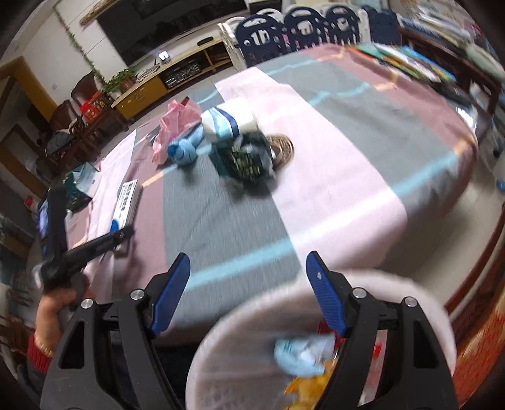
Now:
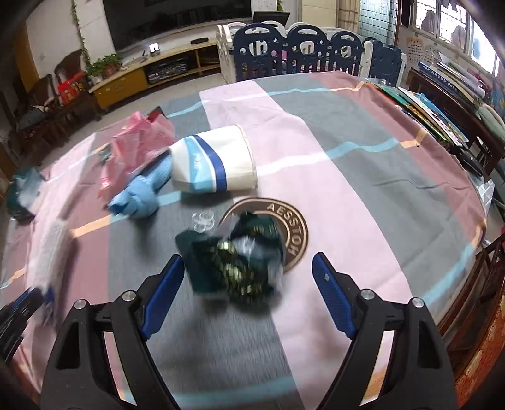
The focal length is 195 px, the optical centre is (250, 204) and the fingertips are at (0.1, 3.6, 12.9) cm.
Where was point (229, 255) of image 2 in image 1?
[239, 153]
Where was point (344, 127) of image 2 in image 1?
[324, 84]
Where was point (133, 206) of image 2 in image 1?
[180, 153]
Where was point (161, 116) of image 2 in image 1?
[190, 100]
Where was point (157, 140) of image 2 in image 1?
[190, 116]
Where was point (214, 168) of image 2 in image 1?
[230, 123]
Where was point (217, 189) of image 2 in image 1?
[233, 135]
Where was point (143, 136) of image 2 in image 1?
[180, 114]
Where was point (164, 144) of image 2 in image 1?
[195, 119]
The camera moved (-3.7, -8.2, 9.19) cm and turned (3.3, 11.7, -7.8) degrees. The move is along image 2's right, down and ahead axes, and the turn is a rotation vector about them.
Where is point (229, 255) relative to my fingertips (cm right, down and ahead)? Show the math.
Match in image 1: (239, 153)
Lens distortion: small
With the camera's turn undone = (239, 153) rotated by (-3.3, -11.7, 7.8) degrees = (205, 160)
Shift in y = 160 - 255 = -95 px
Pixels from centre = 160 - 204 = -44 px
Depth = (focal length × move down - pixels from centre × move ahead) / shift = (195 × (-8.2) - (-44) × 9.19) / (-95) = (-1599 - (-404.36)) / (-95) = -1194.64 / (-95) = 12.6 cm
Right of the camera = (x - centre x) × depth / focal length = (229 - 250) × 12.6 / 195 = -1.4 cm
Down from the camera = (y - centre y) × depth / focal length = (255 - 204) × 12.6 / 195 = 3.3 cm
From the fingertips = (right, down, depth) - fingertips = (-1.4, 3.3, 12.6) - (0.1, 3.6, 12.9) = (-1.5, -0.3, -0.3) cm
Is that point where the fingertips would close? yes
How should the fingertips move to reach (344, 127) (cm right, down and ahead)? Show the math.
Match in image 1: (324, 84)
Lens distortion: too large to triangulate
Depth ≈ 25.8 cm
Right of the camera ≈ 14.6 cm
Down from the camera ≈ -11.9 cm
From the fingertips = (right, down, depth) - fingertips = (14.6, -11.9, 25.8) - (0.1, 3.6, 12.9) = (14.5, -15.5, 12.9) cm
Is that point where the fingertips would close? no
